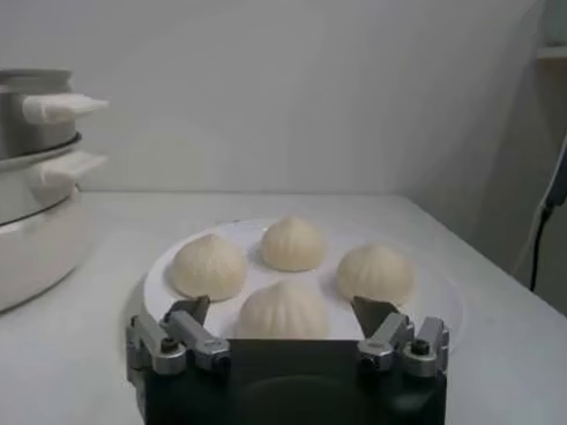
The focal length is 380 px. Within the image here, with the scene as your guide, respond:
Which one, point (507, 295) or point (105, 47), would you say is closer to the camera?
point (507, 295)

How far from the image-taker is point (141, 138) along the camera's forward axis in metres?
0.689

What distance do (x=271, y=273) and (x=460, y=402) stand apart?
23.4 cm

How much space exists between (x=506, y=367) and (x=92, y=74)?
0.717m

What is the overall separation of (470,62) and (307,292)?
0.627 meters

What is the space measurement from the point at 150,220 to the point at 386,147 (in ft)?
1.535

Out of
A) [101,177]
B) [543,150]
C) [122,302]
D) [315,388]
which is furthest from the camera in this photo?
[543,150]

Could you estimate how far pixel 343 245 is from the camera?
0.533 m

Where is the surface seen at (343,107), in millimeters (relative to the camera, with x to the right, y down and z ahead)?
(112, -196, 719)

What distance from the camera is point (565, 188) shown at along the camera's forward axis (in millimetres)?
591

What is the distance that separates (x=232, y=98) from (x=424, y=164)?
1.329ft

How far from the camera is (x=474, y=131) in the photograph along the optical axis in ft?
2.527

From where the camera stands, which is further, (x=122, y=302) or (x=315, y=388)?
(x=122, y=302)

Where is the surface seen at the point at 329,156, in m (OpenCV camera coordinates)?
(0.089, -0.110, 0.750)

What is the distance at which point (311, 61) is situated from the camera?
2.238 feet

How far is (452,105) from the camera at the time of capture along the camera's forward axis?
2.448 ft

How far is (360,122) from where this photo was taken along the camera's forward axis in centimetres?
73.5

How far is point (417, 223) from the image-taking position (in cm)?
65.4

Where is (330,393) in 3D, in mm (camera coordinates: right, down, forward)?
(16, 63, 132)

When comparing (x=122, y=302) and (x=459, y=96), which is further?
(x=459, y=96)

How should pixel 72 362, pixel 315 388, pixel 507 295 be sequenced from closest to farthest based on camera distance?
1. pixel 315 388
2. pixel 72 362
3. pixel 507 295

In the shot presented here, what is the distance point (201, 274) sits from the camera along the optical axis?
359 mm

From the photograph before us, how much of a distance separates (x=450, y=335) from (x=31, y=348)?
365 mm
